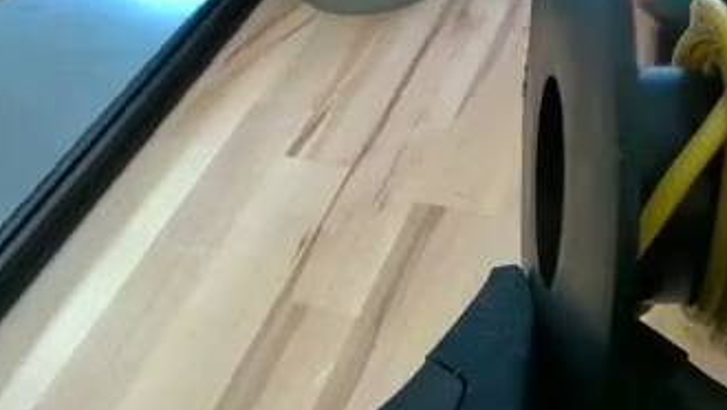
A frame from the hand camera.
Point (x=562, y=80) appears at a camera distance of 0.088m.
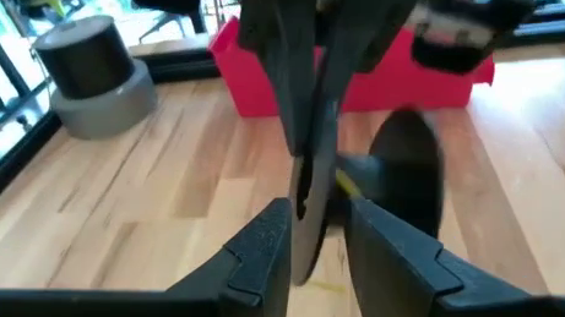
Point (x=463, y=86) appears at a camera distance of 0.427m.
